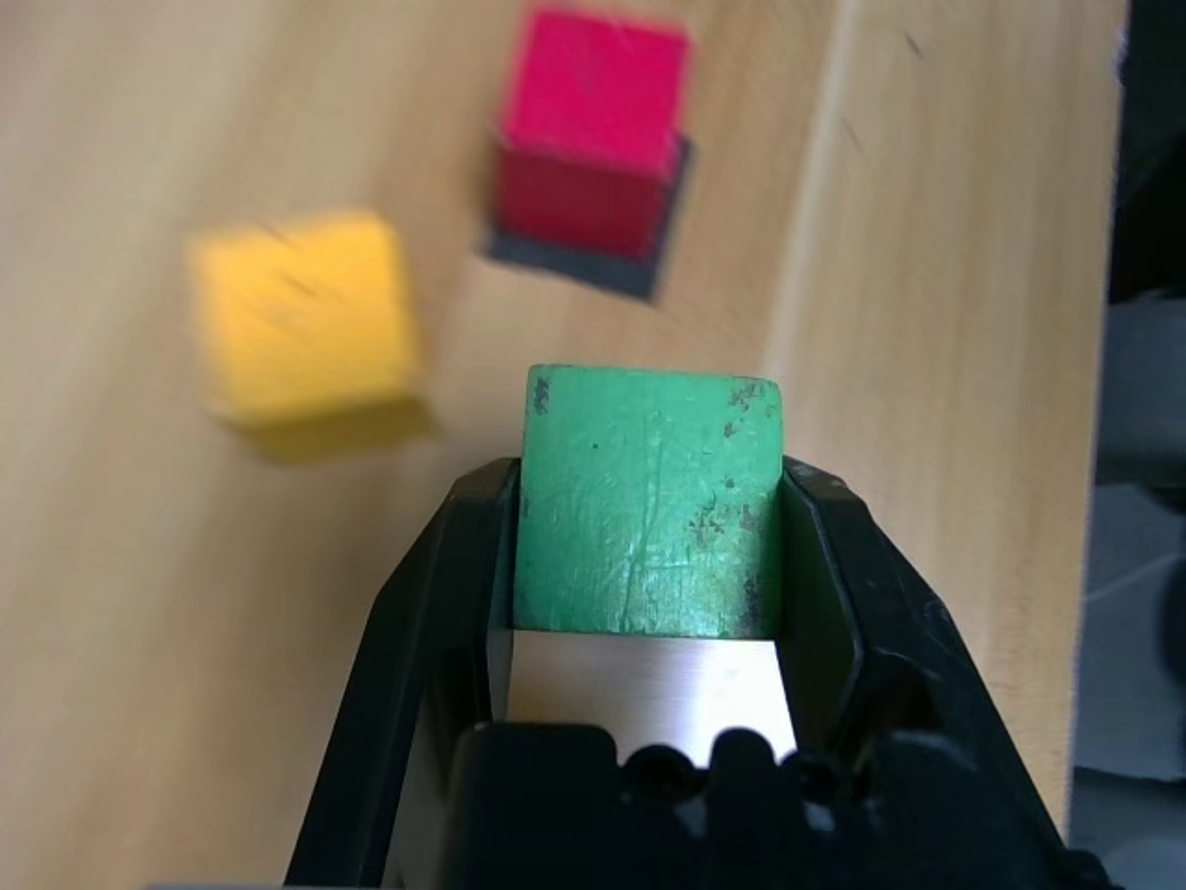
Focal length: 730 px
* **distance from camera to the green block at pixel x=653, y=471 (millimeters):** 108
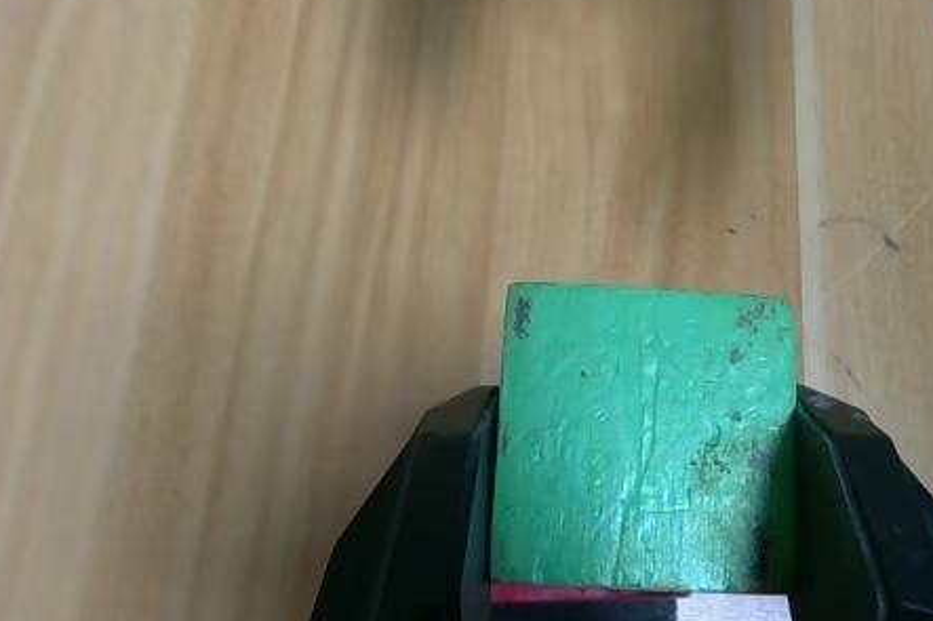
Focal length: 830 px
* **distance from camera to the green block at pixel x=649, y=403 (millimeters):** 110
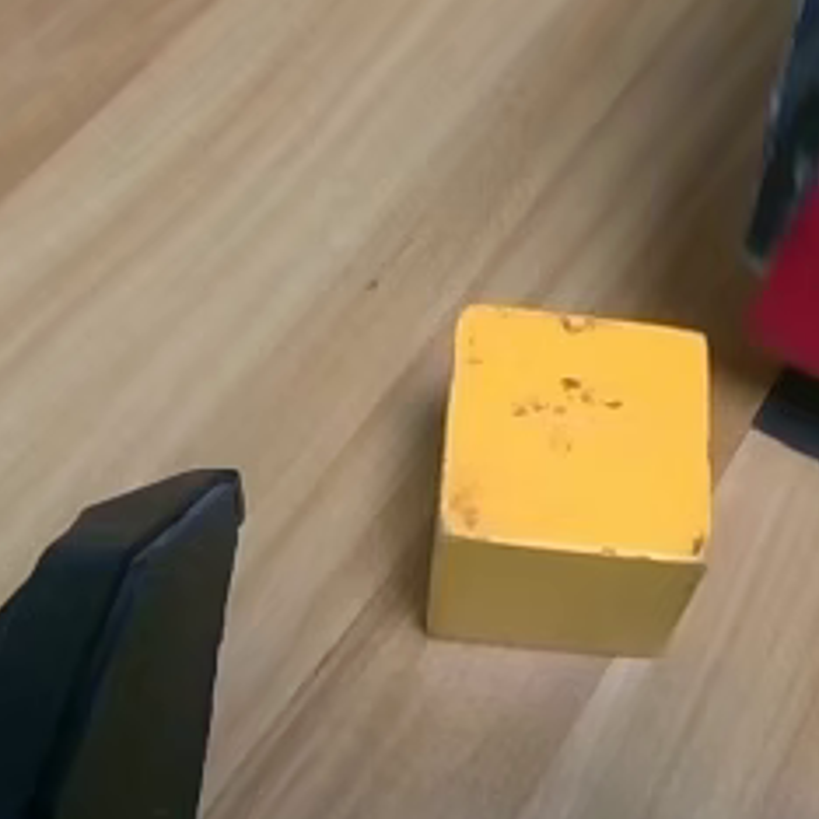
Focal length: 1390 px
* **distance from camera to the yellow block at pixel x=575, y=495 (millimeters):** 194
